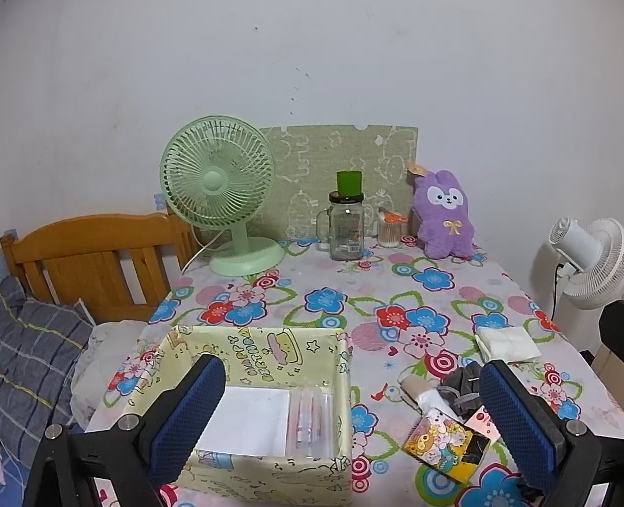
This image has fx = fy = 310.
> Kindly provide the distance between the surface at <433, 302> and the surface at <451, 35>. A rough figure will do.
About 25 in.
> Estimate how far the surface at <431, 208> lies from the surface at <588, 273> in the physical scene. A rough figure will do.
About 20 in.
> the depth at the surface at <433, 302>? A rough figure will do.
About 20 in.
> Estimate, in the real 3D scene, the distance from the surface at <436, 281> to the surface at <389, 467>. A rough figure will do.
About 16 in.
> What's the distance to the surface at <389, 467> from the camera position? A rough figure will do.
About 10 in.
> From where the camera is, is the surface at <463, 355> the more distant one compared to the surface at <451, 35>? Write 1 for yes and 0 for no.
0
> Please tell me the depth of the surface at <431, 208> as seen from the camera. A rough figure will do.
About 26 in.
